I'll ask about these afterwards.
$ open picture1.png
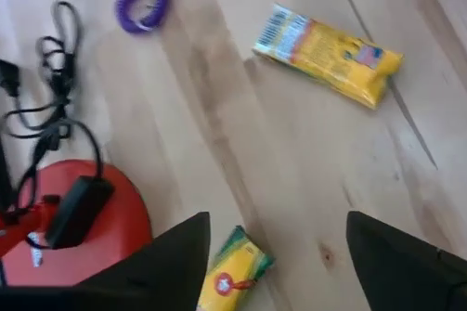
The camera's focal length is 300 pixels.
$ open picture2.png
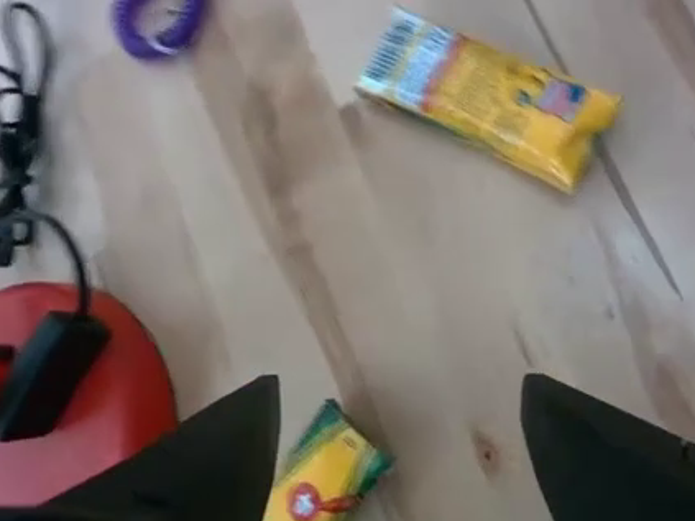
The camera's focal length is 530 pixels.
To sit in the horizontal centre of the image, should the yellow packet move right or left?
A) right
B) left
B)
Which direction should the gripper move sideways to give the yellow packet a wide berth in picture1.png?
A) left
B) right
A)
